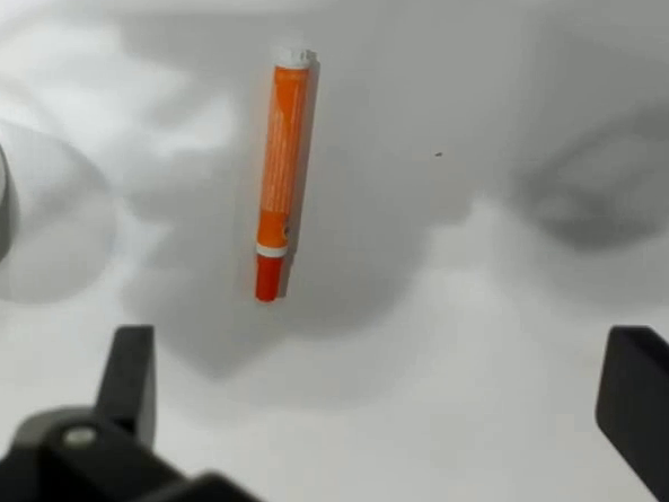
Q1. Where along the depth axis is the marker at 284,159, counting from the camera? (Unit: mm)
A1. Approx. 400mm.

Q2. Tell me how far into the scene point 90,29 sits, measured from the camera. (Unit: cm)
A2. Approx. 37.7cm.

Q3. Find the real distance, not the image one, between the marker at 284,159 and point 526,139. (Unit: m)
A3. Approx. 0.121m.

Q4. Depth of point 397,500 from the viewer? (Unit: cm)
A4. Approx. 51.8cm.

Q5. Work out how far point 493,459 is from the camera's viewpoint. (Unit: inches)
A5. Approx. 20.1in.

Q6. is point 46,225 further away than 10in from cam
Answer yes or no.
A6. Yes.

